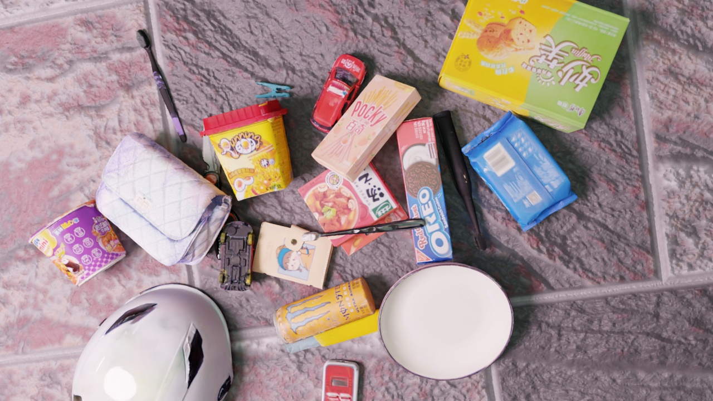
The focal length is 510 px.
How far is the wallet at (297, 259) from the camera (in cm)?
78.7
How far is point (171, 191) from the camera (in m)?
0.718
